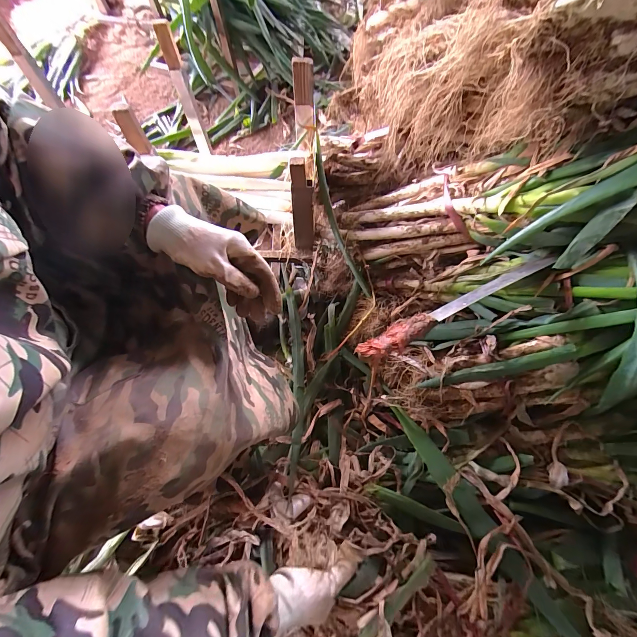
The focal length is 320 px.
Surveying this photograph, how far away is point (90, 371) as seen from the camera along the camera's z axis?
345 mm

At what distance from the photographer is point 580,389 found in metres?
0.54

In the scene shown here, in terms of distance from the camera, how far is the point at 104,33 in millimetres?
1384

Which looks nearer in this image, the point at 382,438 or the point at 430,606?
the point at 430,606

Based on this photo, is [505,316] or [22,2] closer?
[505,316]

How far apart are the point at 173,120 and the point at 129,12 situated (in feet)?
1.38

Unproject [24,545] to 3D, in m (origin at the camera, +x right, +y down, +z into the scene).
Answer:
(-0.268, 0.207, 0.289)

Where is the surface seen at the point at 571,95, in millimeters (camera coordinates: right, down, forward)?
(285, -252, 357)

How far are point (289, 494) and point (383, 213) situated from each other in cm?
55.0

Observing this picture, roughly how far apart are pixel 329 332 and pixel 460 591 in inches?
19.98

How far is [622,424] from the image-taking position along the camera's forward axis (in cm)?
54.7

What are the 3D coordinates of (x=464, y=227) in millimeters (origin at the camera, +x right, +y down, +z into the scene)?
(249, -156, 540)

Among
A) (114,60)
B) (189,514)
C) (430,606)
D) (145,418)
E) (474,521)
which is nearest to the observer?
(145,418)

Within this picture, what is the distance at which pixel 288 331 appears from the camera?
791mm

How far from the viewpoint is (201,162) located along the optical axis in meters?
0.73

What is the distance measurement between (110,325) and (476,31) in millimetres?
590

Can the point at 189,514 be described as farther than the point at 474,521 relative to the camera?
Yes

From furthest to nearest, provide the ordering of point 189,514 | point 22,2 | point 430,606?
point 22,2 > point 189,514 > point 430,606

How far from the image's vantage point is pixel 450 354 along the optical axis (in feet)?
1.96

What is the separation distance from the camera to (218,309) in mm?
375

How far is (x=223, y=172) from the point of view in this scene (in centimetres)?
74.6

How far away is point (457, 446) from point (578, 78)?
574 millimetres

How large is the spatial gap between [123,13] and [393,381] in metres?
1.64
